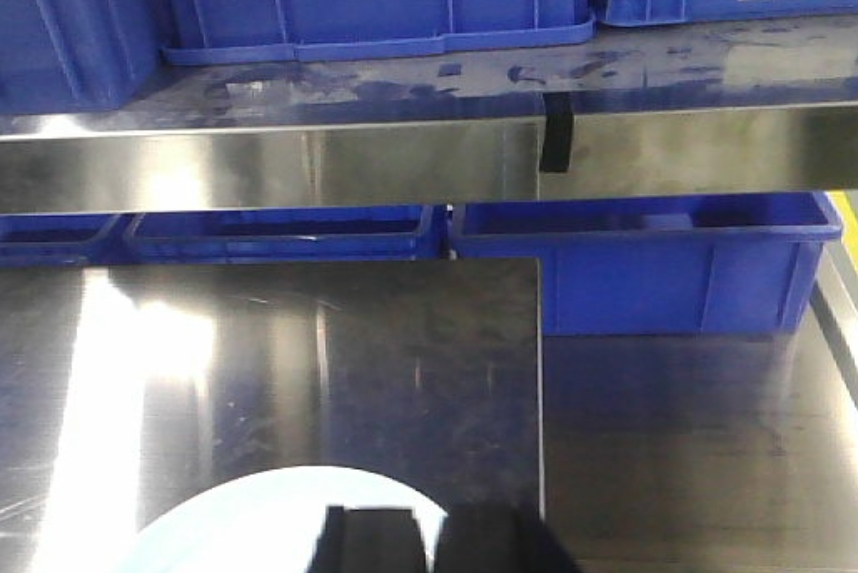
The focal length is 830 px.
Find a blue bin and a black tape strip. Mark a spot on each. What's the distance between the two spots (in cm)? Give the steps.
Blue bin: at (234, 12), depth ~ 64.7 cm
Black tape strip: at (556, 101), depth ~ 52.2 cm
Difference in the image plane ~ 25.4 cm
Depth difference = 64.7 - 52.2 = 12.5 cm
Total distance = sqrt(difference in the image plane**2 + depth difference**2) = sqrt(25.4**2 + 12.5**2) = 28.3 cm
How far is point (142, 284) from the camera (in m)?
0.581
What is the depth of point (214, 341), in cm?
52.2
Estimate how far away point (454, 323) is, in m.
0.515
